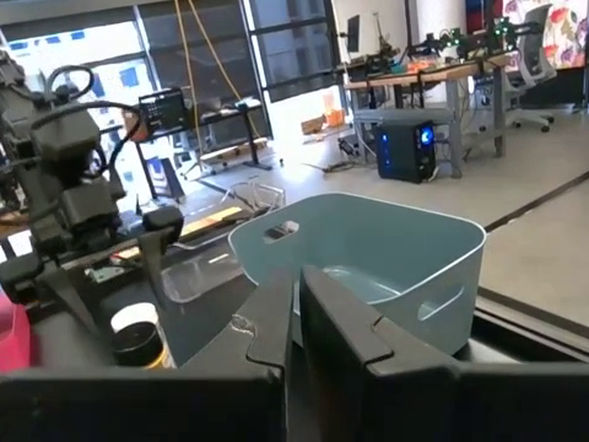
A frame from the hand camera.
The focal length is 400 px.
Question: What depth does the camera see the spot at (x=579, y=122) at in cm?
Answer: About 425 cm from the camera.

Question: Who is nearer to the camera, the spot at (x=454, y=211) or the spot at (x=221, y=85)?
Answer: The spot at (x=454, y=211) sits closer.

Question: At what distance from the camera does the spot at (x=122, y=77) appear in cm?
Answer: It's roughly 414 cm from the lens.

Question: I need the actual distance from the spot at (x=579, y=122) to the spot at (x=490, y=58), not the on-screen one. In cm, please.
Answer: Approximately 176 cm.

